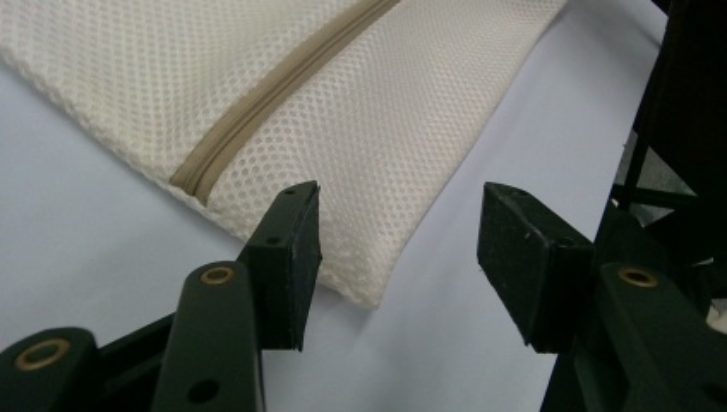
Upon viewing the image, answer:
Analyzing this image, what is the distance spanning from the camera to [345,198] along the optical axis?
6.04 inches

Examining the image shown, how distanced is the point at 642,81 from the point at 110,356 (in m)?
0.368

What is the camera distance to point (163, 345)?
0.067m

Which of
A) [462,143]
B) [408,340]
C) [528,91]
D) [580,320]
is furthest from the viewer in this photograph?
[528,91]

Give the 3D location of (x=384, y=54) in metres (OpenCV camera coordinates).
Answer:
(0.011, -0.079, 0.193)

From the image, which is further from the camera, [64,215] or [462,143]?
[462,143]

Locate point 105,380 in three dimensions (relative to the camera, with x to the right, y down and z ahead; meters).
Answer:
(-0.042, 0.028, 0.060)

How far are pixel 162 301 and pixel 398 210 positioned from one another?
3.77 inches

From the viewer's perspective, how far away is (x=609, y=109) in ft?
0.856

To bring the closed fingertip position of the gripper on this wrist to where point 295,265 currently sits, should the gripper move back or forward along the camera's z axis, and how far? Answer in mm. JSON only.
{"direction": "back", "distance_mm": 34}

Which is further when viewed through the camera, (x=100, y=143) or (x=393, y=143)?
(x=393, y=143)

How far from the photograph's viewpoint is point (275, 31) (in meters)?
0.164

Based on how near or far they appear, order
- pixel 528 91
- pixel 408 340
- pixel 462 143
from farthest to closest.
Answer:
pixel 528 91 > pixel 462 143 > pixel 408 340

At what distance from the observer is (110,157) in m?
0.135

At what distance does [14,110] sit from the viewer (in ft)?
0.425

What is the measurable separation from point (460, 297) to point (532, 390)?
5.1cm

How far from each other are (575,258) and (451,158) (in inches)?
4.62

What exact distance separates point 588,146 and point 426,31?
128 mm

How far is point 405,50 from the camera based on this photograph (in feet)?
0.660

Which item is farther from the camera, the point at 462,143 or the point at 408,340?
the point at 462,143

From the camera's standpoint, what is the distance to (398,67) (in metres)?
0.194

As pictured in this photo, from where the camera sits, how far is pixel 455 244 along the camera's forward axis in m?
0.175

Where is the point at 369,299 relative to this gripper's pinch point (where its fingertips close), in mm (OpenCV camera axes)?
(-8, 34, 33)

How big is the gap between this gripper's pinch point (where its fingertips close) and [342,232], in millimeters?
40

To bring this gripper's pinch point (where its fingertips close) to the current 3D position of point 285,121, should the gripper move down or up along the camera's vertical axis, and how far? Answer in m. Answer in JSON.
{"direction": "up", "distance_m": 0.037}

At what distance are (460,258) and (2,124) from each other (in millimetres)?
183

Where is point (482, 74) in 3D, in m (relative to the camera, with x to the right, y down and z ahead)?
(0.069, -0.077, 0.217)
